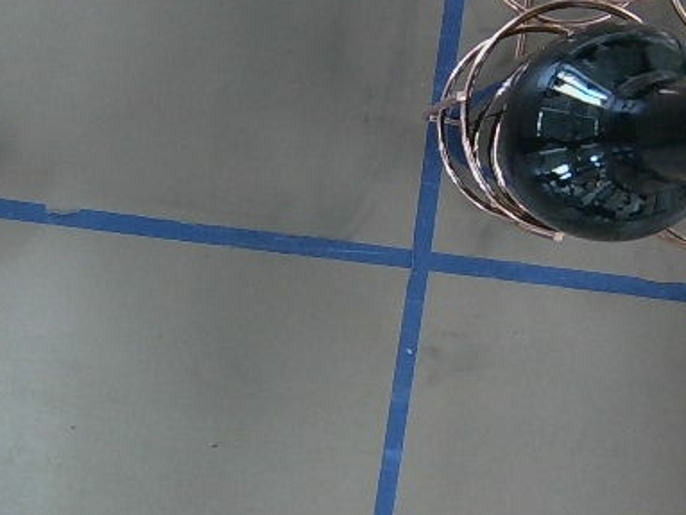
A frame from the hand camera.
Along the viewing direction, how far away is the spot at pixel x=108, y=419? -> 43.4 cm.
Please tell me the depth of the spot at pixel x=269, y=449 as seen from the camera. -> 43.8 cm.
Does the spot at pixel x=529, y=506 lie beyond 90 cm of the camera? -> No.
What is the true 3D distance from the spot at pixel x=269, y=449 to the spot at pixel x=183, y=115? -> 17.8 cm.
